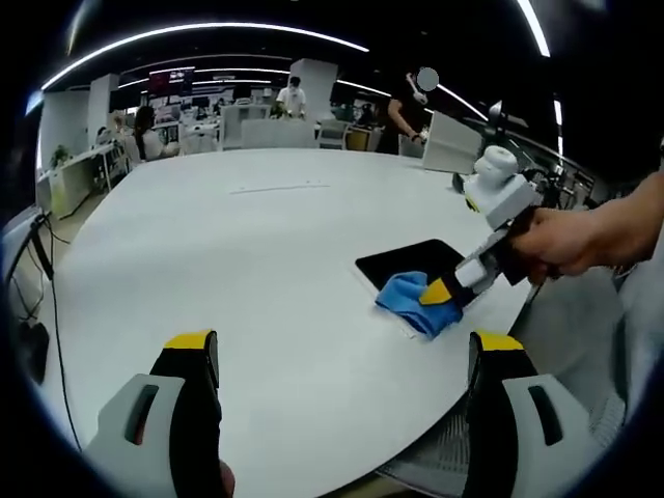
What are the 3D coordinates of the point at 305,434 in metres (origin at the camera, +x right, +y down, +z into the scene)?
(-0.031, 0.164, 0.139)

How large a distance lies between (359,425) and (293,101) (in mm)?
4078

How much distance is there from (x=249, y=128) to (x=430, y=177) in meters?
1.037

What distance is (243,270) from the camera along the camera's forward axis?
1.000ft

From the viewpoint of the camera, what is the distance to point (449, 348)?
0.235 metres

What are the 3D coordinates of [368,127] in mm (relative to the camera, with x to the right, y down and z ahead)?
(571, -2460, 3999)

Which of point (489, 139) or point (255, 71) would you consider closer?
point (489, 139)

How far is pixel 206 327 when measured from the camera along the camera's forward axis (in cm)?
21.2

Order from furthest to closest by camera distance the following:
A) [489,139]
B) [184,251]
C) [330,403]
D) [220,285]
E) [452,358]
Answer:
[489,139] → [184,251] → [220,285] → [452,358] → [330,403]

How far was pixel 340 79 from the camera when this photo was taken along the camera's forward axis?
3728 millimetres

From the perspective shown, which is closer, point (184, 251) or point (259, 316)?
point (259, 316)

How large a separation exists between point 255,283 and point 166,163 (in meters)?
1.056

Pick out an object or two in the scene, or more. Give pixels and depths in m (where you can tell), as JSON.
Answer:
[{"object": "table", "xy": [238, 270], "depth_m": 0.303}, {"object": "cloth", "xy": [410, 300], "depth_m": 0.265}, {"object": "mirror", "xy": [410, 260]}]

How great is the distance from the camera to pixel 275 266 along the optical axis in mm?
326

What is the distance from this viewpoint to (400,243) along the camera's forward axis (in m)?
0.436

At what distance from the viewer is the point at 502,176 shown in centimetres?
16.7

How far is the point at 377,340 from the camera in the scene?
0.239 m

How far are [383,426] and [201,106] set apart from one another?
5655mm
